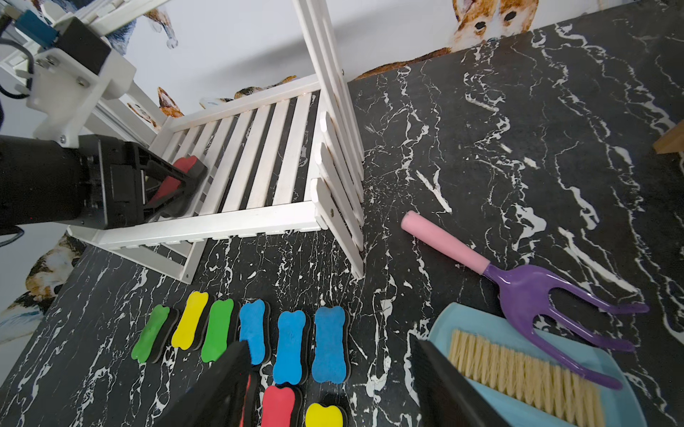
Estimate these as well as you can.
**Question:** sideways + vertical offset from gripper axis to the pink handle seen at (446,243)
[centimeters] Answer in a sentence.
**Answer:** To center the pink handle seen at (446,243) on the tool axis, the gripper moves 12.5 cm right and 6.0 cm down.

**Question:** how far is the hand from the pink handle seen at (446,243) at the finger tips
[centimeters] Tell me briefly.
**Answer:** About 22.1 cm.

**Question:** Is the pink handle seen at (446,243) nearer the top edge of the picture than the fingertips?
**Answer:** Yes.

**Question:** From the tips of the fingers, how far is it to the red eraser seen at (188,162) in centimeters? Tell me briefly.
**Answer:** About 29.6 cm from the red eraser seen at (188,162).

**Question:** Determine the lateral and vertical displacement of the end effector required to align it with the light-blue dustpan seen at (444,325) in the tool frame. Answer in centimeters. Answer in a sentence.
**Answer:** Aligning the claw with the light-blue dustpan seen at (444,325) in the gripper frame takes 11.1 cm right and 11.8 cm down.

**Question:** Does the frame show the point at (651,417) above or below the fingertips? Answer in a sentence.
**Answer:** The point at (651,417) appears below the fingertips in the frame.

